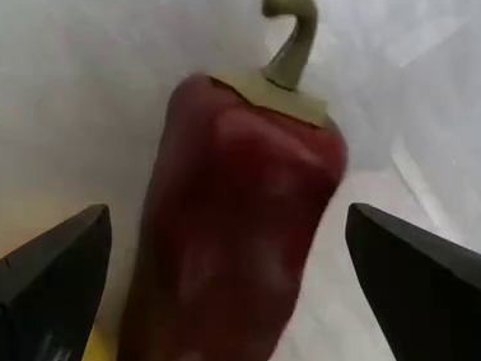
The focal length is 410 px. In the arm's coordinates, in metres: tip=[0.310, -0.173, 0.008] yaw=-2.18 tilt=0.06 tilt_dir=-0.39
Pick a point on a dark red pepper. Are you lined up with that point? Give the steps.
Dark red pepper: pixel (243, 215)
Spot straight below the gripper: (229, 224)
Error right in the picture ≈ 0.001 m
Error up in the picture ≈ 0.015 m
Picture right, in the arm's axes = (cos(yaw), sin(yaw)) = (cos(-2.18), sin(-2.18)) = (-0.572, -0.820)
Picture up, in the arm's axes = (-sin(yaw), cos(yaw)) = (0.820, -0.572)
Move = error right × picture right + error up × picture up = 0.001 × (-0.572, -0.820) + 0.015 × (0.820, -0.572) = (0.012, -0.009) m
Goal = tip + move = (0.310, -0.173) + (0.012, -0.009) = (0.322, -0.182) m
Length of the move = √(0.012² + (-0.009)²) = 0.015 m
Lined up (within 0.02 m)? 0.015 < 0.02, so yes
